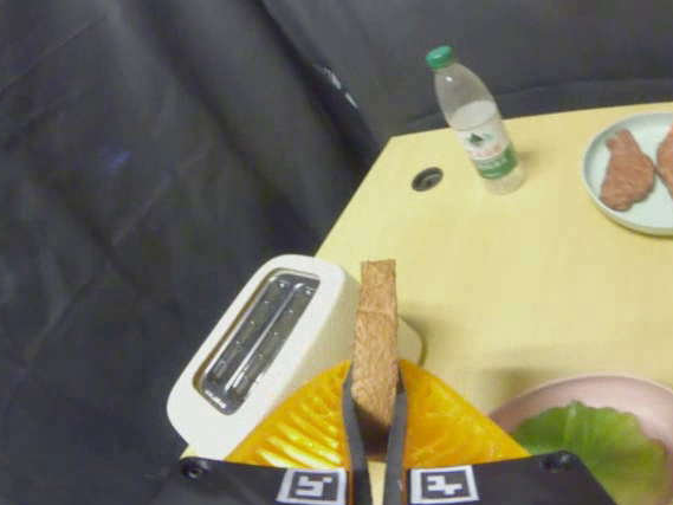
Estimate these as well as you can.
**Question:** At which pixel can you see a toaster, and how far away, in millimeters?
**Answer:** (257, 349), 283 mm

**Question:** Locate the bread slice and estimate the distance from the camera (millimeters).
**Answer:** (375, 341), 124 mm

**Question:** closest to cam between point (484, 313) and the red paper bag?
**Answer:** I don't see the red paper bag anywhere in the frame.

